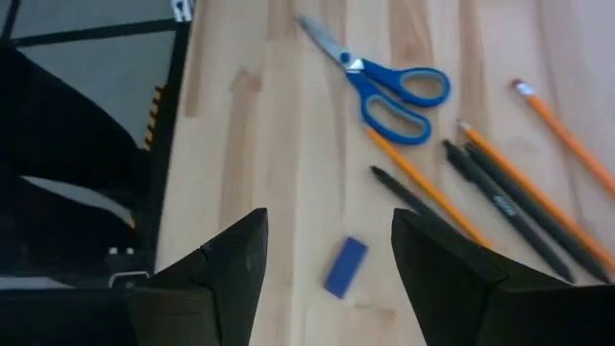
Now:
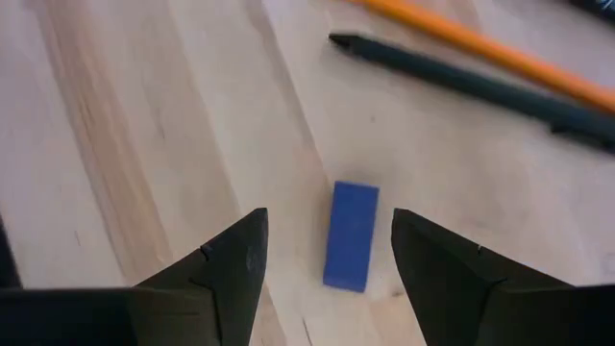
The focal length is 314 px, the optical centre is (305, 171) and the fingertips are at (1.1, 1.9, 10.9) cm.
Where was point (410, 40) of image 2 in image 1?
[409, 183]
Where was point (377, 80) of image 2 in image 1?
[388, 197]
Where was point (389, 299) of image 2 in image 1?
[354, 308]
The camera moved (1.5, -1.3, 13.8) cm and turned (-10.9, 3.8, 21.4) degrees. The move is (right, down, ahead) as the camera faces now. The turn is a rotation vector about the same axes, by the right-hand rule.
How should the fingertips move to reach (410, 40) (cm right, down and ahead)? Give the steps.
Same point in image 1: (409, 183)
Lens distortion: small
Without the rotation = (409, 183) rotated by (10.9, -3.8, -21.4) degrees = (375, 89)
Disparity in y = 89 - 40 = 49 px
Pixels from centre = 89 - 171 = -82 px
Depth = (focal length * move down - pixels from centre * move ahead) / disparity = (314 * (-1.3) - (-82) * 13.8) / 49 = (-408.2 - (-1131.6)) / 49 = 723.4 / 49 = 14.8 cm
Right of the camera = (x - centre x) * depth / focal length = (410 - 305) * 14.8 / 314 = 4.9 cm
Down from the camera = (y - centre y) * depth / focal length = (40 - 171) * 14.8 / 314 = -6.2 cm
From the fingertips = (right, down, depth) - fingertips = (4.9, -6.2, 14.8) - (1.1, 1.9, 10.9) = (3.8, -8.1, 3.9) cm
Would closing now pinch that exact spot? no
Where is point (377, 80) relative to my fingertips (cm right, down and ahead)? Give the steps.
Same point in image 1: (388, 197)
Lens distortion: small, but the point shifts too little to triangulate reliably
Depth by eye ≈ 14.2 cm
Right of the camera = (x - centre x) * depth / focal length = (377 - 305) * 14.2 / 314 = 3.3 cm
Down from the camera = (y - centre y) * depth / focal length = (80 - 171) * 14.2 / 314 = -4.1 cm
From the fingertips = (right, down, depth) - fingertips = (3.3, -4.1, 14.2) - (1.1, 1.9, 10.9) = (2.2, -6.0, 3.3) cm
Would closing now pinch that exact spot? no
